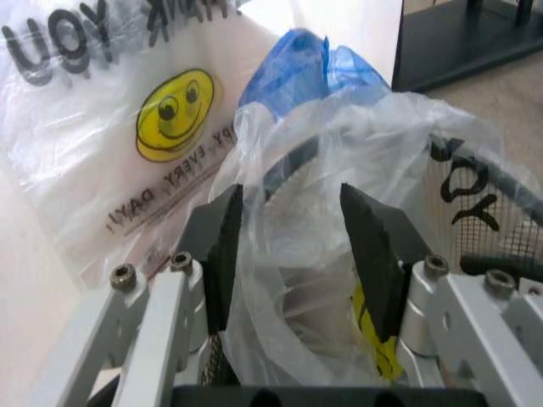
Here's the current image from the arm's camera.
- the spot at pixel 58,197 to the spot at pixel 457,54 straight line (centimetres): 118.9
- camera range to the spot at pixel 66,188 (centimetres): 27.5
- less depth (the spot at pixel 58,197 vs the spot at pixel 52,41): spot at pixel 52,41
- depth at the spot at pixel 457,54 (centimetres): 96.7
- the spot at pixel 143,149-the spot at pixel 193,194 closer to camera: spot at pixel 143,149
- the spot at pixel 496,166 z-depth (centimetres): 16.7
- line length the spot at pixel 193,194 to the spot at pixel 66,188 (centimetres): 14.3
- distance the spot at pixel 52,41 to the spot at pixel 496,166 (centimetres): 34.8
